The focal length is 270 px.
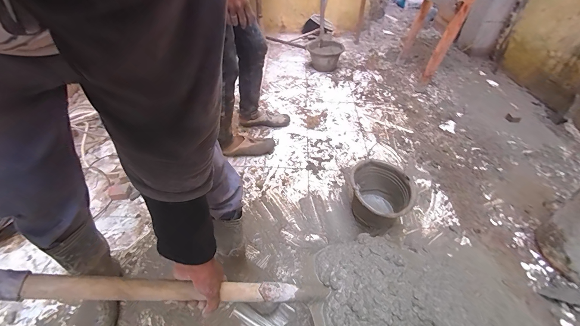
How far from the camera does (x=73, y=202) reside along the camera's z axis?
564 millimetres

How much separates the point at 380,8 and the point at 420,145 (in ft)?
5.155

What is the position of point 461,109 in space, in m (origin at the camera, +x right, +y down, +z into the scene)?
(0.997, -0.314, 1.572)

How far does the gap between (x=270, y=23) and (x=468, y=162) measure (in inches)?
80.49

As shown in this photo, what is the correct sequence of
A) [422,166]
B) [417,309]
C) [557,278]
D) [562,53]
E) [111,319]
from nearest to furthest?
[417,309], [111,319], [557,278], [422,166], [562,53]

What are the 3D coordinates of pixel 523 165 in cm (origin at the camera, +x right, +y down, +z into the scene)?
(107.6, 1.1, 124.3)

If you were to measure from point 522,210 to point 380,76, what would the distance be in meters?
1.172

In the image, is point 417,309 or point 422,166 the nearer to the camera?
point 417,309

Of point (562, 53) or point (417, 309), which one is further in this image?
point (562, 53)

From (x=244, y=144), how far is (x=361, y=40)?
5.477 ft

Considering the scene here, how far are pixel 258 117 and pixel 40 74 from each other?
1050 mm

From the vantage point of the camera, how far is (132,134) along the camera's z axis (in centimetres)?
25.3

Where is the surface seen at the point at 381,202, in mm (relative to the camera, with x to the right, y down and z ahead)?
(370, 161, 1096)

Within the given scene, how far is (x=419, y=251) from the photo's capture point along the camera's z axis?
935mm

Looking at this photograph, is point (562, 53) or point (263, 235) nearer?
point (263, 235)

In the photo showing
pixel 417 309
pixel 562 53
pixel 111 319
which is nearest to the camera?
pixel 417 309

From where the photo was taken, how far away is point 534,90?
1660 mm

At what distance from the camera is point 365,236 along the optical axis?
72.2 centimetres

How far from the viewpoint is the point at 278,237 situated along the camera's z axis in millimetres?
983

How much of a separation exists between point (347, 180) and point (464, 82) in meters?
1.283

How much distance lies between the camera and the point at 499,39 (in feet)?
6.314

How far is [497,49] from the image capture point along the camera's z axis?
1.945 m

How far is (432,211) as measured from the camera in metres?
1.063
